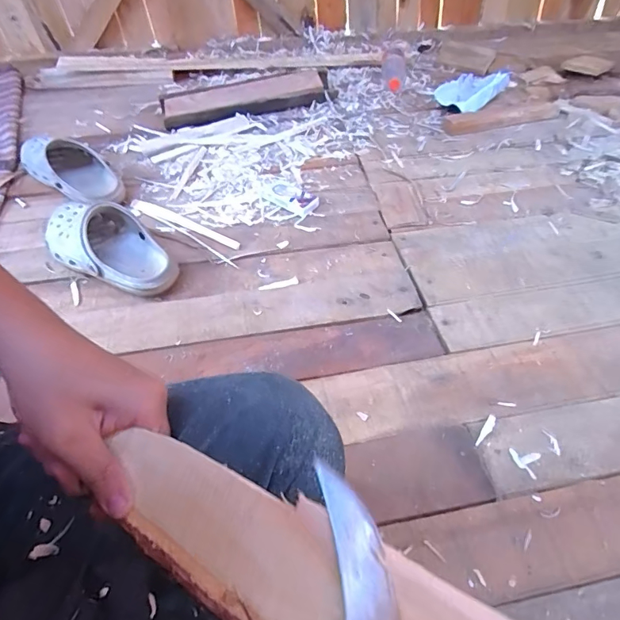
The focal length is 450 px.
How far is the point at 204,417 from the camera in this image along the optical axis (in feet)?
0.929

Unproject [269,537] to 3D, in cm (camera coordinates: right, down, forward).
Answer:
(-2.1, 12.0, 23.2)

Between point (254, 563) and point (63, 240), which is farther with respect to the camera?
point (63, 240)

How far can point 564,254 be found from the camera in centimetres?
75.2

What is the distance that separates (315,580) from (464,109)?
1.109 meters

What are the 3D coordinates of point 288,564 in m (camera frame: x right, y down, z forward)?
(-0.011, 0.130, 0.226)

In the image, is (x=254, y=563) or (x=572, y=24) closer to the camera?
(x=254, y=563)

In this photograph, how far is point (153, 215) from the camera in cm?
84.5

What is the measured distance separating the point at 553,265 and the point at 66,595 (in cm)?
76.3

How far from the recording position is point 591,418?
1.761 feet

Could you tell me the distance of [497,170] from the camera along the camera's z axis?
3.029ft

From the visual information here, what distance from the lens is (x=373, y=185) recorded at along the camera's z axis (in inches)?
35.22

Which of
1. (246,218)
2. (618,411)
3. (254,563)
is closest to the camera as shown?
(254,563)

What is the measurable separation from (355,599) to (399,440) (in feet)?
1.063

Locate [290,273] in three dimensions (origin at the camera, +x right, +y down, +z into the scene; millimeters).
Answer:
(-31, -58, 733)

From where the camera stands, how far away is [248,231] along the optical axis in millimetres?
813

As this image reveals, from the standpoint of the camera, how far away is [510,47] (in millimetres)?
1412

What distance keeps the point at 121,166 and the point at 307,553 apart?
0.935 m

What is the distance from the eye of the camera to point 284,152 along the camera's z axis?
3.222 feet

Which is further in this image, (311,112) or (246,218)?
(311,112)

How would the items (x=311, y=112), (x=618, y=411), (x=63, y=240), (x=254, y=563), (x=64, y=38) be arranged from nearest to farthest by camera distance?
(x=254, y=563)
(x=618, y=411)
(x=63, y=240)
(x=311, y=112)
(x=64, y=38)

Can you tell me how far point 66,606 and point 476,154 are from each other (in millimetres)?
1007

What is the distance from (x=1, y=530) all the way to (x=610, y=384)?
2.126ft
